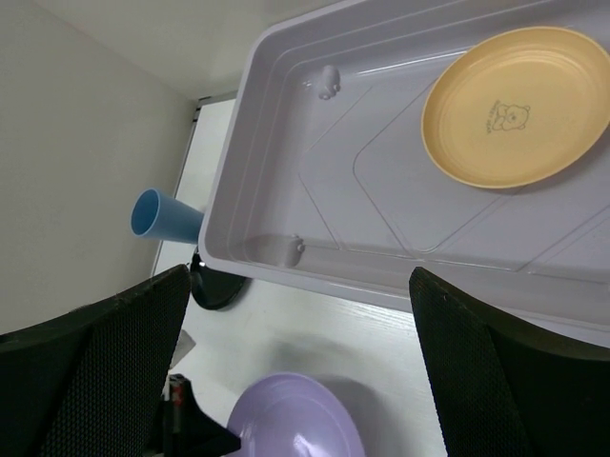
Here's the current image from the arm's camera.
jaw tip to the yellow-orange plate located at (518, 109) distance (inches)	16.0
